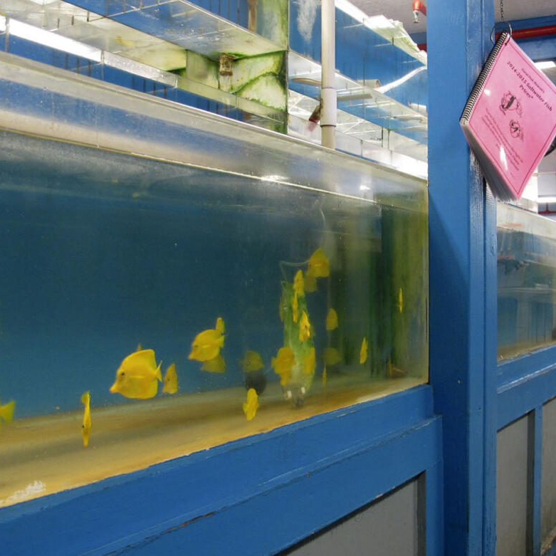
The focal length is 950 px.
1. How far into the scene is the pink spiral-bound booklet near column 511, row 117, counting from the camera? Give it in feet.
7.1 feet.
